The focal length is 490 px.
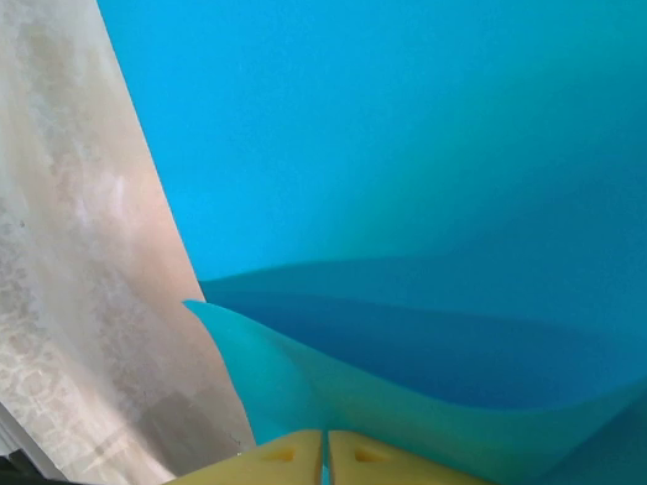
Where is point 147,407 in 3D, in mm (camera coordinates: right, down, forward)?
(-58, 54, 157)

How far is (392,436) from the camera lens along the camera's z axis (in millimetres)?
78

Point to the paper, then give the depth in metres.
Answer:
(424, 152), 0.060 metres

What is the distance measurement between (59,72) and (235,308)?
0.08m

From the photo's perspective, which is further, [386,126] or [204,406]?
[204,406]

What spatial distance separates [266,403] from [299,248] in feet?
0.14

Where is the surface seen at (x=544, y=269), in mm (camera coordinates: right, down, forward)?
(25, 3, 54)

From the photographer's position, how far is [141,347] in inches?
5.67

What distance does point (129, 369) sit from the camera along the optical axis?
15.8 centimetres

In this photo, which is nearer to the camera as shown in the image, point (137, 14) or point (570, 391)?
point (570, 391)

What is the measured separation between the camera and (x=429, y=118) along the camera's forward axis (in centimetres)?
5.8

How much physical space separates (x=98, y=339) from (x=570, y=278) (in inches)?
6.41

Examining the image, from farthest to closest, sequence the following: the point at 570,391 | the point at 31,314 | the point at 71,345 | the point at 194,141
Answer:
the point at 31,314 → the point at 71,345 → the point at 194,141 → the point at 570,391

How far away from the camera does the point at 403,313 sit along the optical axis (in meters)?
0.07

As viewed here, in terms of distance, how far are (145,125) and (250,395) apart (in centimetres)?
6.2

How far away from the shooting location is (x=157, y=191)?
0.11 meters

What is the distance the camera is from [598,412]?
5.4 cm

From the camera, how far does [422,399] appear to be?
71 millimetres
